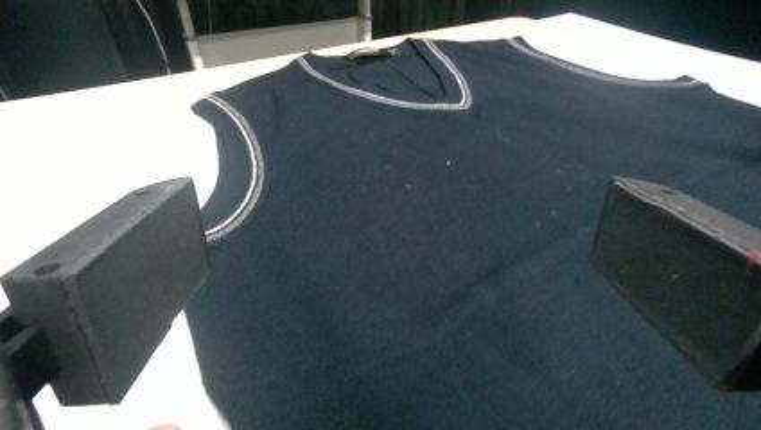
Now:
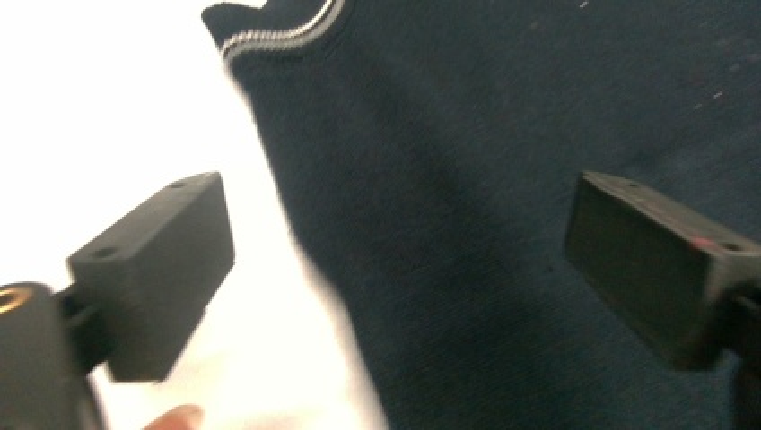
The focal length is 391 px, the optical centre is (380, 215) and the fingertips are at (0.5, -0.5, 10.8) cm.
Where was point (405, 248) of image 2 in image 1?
[290, 380]
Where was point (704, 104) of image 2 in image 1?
[543, 221]
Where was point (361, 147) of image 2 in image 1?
[262, 306]
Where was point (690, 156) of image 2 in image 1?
[530, 265]
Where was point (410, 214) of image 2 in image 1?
[296, 352]
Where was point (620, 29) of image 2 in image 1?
[477, 176]
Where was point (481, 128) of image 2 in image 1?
[360, 273]
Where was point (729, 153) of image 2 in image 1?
[563, 256]
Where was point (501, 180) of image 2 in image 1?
[371, 313]
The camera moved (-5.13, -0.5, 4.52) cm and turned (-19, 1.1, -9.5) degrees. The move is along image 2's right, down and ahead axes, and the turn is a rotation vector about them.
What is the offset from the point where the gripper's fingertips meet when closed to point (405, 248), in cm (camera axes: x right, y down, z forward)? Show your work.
Same point in image 1: (290, 380)
Lens distortion: small
With the camera's turn undone = (290, 380) rotated by (19, -1.1, 9.5) degrees = (275, 226)
Disparity in x = 275 - 405 = -130 px
Pixels from centre = 275 - 380 = -105 px
Depth = (focal length · move right - pixels from centre · move ahead) / disparity = (391 · (-5.13) - (-105) · 4.52) / (-130) = (-2005.83 - (-474.6)) / (-130) = -1531.23 / (-130) = 11.8 cm
Right of the camera = (x - centre x) · depth / focal length = (405 - 380) · 11.8 / 391 = 0.8 cm
Down from the camera = (y - centre y) · depth / focal length = (248 - 215) · 11.8 / 391 = 1.0 cm
From the fingertips = (right, down, depth) - fingertips = (0.8, 1.0, 11.8) - (0.5, -0.5, 10.8) = (0.3, 1.5, 1.0) cm
Is that point where the fingertips would close? maybe
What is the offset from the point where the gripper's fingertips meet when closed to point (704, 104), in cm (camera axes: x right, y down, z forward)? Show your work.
Same point in image 1: (543, 221)
Lens distortion: small
With the camera's turn undone = (543, 221) rotated by (19, -1.1, 9.5) degrees = (548, 116)
Disparity in x = 548 - 704 = -156 px
Pixels from centre = 548 - 380 = 168 px
Depth = (focal length · move right - pixels from centre · move ahead) / disparity = (391 · (-5.13) - 168 · 4.52) / (-156) = (-2005.83 - 759.36) / (-156) = -2765.19 / (-156) = 17.7 cm
Right of the camera ≈ 14.8 cm
Down from the camera ≈ -5.1 cm
From the fingertips = (right, down, depth) - fingertips = (14.8, -5.1, 17.7) - (0.5, -0.5, 10.8) = (14.3, -4.6, 6.9) cm
Is that point where the fingertips would close? no
